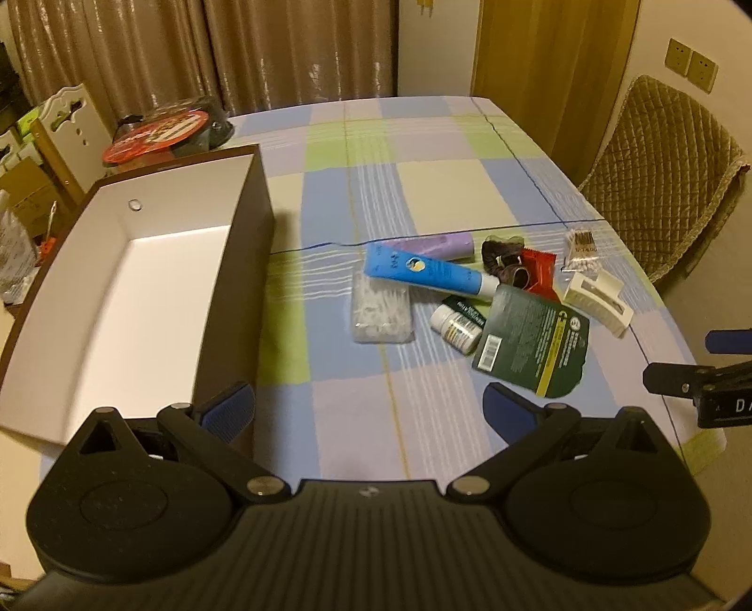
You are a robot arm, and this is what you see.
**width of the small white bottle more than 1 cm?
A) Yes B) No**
A)

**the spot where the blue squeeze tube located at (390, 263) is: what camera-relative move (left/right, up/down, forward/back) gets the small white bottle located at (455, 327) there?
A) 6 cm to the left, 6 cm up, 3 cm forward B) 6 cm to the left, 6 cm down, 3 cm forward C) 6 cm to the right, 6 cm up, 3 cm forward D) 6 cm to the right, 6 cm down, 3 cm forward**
A)

